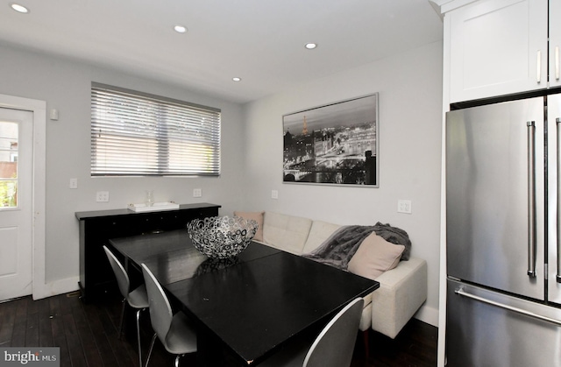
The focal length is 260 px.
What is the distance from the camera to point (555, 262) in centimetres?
131

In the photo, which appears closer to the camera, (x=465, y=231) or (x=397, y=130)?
(x=465, y=231)

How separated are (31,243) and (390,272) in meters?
3.65

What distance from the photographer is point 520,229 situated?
1.39 meters

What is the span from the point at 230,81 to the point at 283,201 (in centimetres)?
179

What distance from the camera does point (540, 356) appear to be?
1.34 meters

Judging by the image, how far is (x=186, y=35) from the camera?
90.1 inches

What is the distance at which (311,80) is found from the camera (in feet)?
11.0

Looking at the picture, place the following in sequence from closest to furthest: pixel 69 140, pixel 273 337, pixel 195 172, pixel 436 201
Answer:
pixel 273 337, pixel 436 201, pixel 69 140, pixel 195 172

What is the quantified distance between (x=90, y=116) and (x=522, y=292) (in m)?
4.11

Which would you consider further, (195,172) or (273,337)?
(195,172)

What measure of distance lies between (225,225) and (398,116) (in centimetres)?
198

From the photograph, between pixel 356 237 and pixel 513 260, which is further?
pixel 356 237

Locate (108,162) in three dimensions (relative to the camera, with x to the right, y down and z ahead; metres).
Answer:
(-2.10, -0.26, 3.18)

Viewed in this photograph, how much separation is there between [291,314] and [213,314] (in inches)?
13.0

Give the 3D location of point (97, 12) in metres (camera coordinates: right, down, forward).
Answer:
(-1.39, -1.30, 1.99)

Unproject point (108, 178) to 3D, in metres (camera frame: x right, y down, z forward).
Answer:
(-2.10, -0.06, 3.18)

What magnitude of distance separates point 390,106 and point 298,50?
1.08 meters

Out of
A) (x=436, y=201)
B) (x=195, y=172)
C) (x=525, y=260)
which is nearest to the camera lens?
(x=525, y=260)

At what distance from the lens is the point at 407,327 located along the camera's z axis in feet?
7.75

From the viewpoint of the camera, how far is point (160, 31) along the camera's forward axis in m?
2.24

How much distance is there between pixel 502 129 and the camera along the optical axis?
1.44 m

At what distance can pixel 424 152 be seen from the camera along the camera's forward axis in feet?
8.02
